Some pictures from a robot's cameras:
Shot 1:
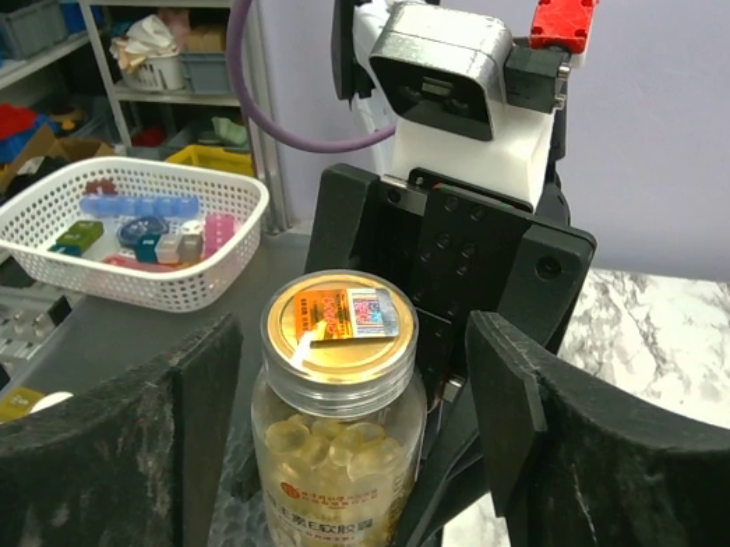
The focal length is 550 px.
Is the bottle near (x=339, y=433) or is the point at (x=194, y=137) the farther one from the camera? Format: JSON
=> {"value": "point at (x=194, y=137)"}
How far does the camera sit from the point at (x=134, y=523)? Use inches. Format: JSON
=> {"value_in": 3.3}
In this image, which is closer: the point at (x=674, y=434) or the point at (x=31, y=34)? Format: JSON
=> {"value": "point at (x=674, y=434)"}
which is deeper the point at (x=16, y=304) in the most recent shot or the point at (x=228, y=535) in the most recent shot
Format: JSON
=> {"value": "point at (x=16, y=304) in the most recent shot"}
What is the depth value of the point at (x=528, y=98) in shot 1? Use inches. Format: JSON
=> {"value_in": 6.9}
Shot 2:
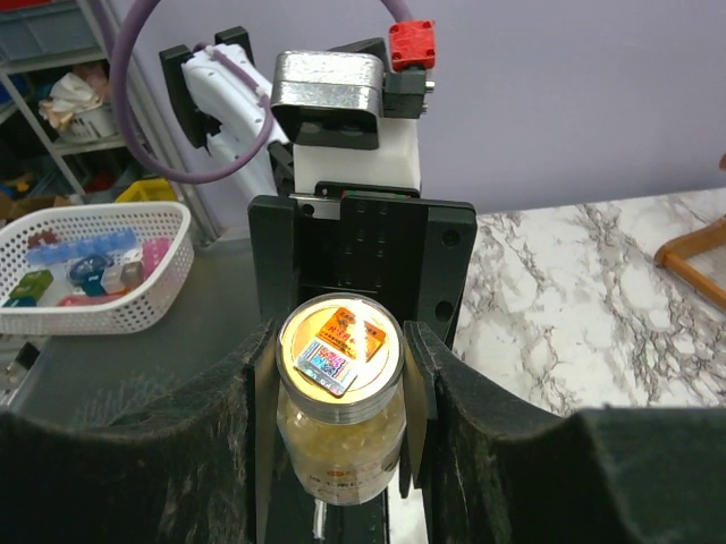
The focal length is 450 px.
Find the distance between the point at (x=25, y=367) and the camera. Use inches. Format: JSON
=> {"value_in": 24.8}
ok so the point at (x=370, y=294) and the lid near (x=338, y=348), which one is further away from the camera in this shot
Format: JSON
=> {"value": "point at (x=370, y=294)"}
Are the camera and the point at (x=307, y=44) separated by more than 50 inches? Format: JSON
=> {"value": false}
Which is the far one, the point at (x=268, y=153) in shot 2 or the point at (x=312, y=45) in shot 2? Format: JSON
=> {"value": "point at (x=312, y=45) in shot 2"}
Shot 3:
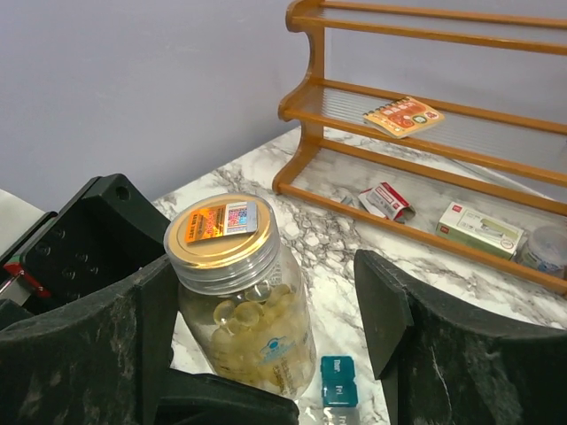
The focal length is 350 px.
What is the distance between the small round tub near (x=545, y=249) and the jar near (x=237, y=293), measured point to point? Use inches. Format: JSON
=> {"value_in": 20.6}
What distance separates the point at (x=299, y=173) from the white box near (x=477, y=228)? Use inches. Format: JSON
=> {"value_in": 13.4}
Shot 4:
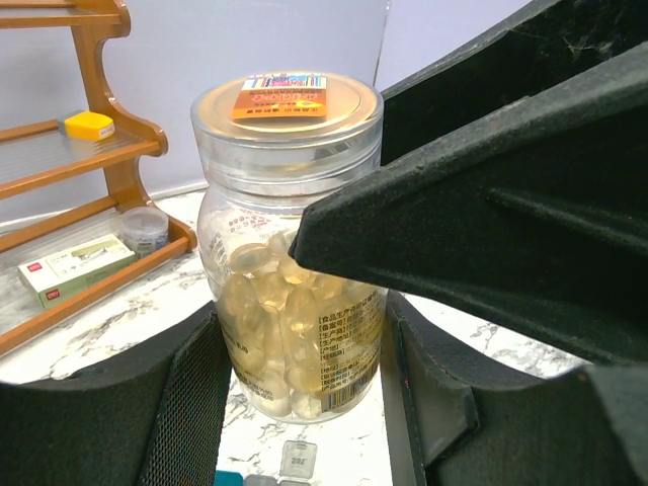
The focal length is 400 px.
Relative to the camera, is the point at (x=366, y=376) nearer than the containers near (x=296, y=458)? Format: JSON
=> {"value": true}
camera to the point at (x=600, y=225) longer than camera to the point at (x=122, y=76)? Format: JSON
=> {"value": false}
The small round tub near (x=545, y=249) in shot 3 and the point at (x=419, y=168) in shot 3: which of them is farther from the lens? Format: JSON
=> {"value": "point at (x=419, y=168) in shot 3"}
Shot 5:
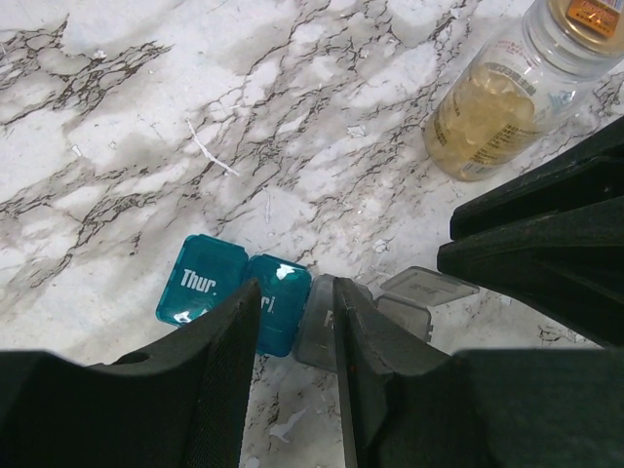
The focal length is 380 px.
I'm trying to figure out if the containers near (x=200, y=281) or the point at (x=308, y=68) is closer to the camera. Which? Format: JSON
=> {"value": "containers near (x=200, y=281)"}
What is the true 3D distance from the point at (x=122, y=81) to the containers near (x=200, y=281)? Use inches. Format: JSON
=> {"value_in": 4.9}
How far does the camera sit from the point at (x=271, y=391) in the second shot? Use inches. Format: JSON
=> {"value_in": 4.1}
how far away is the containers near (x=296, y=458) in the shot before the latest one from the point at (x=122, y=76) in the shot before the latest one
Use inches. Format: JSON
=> {"value_in": 22.4}
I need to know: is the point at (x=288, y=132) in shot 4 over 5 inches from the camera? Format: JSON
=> {"value": false}
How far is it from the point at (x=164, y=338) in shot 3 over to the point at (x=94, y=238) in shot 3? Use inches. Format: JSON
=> {"value_in": 2.8}
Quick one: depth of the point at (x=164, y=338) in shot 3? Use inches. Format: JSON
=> {"value_in": 4.8}
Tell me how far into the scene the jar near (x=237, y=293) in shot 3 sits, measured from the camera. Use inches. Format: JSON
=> {"value_in": 4.6}
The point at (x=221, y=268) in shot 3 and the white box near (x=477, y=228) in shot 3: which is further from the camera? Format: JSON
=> {"value": "white box near (x=477, y=228) in shot 3"}
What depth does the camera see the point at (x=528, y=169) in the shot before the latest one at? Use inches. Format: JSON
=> {"value_in": 2.5}
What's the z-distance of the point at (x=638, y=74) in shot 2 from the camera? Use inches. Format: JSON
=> {"value_in": 24.6}
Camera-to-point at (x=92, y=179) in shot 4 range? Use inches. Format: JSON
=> {"value_in": 24.3}
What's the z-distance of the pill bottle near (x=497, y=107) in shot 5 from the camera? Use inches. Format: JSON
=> {"value_in": 6.6}
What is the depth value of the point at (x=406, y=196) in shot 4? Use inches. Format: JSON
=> {"value_in": 2.7}
